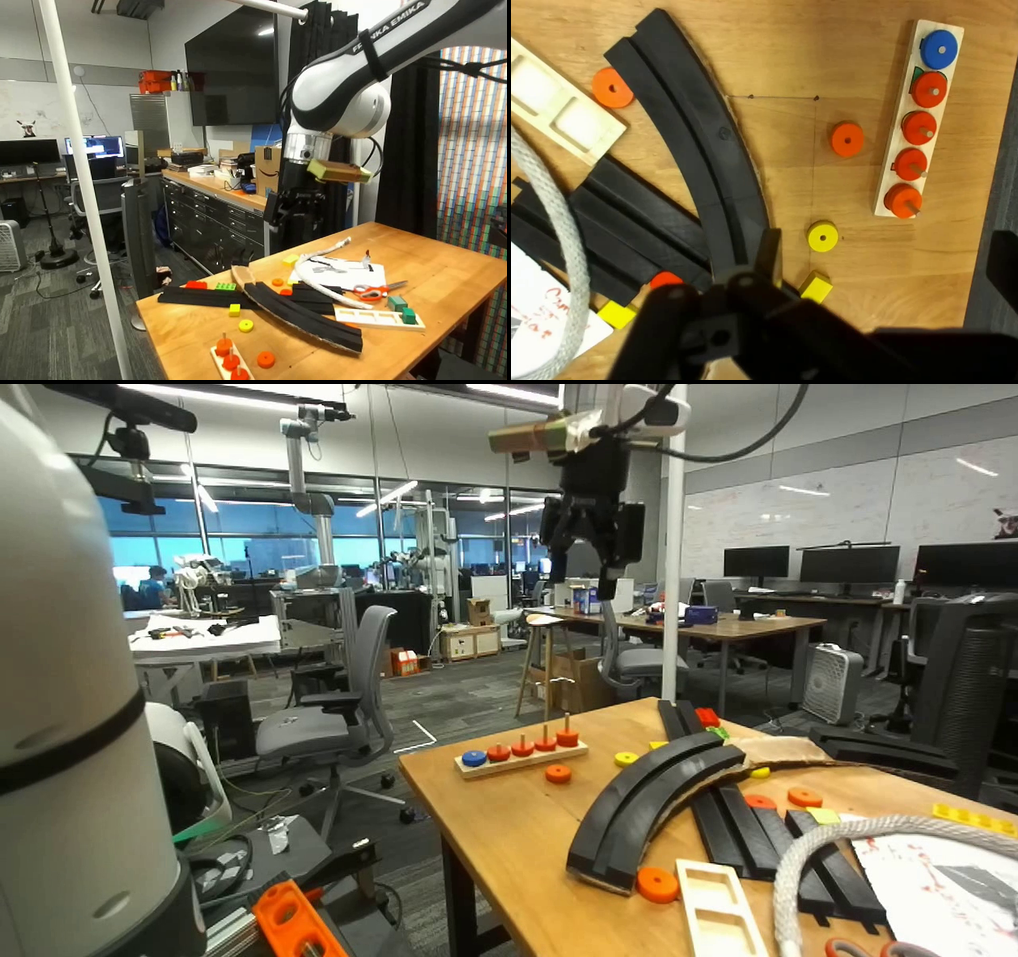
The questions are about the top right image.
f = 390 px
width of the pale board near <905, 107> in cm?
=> I'd put it at 4.9 cm.
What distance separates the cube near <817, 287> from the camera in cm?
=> 47.1 cm, roughly.
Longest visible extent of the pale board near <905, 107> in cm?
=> About 21.0 cm.
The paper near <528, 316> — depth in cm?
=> Its depth is about 42.3 cm.
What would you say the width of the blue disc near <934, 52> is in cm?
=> 3.9 cm, roughly.
